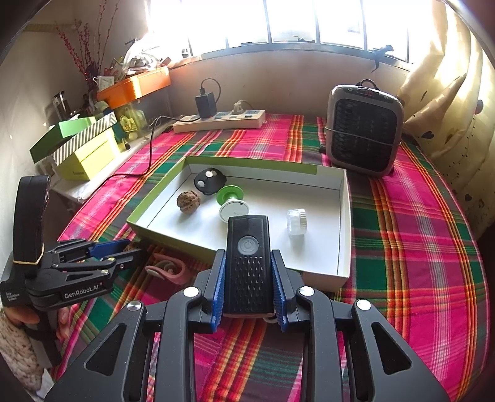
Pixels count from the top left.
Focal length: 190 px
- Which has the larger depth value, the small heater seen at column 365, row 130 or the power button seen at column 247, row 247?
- The small heater
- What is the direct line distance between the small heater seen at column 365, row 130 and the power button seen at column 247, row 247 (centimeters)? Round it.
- 23 cm
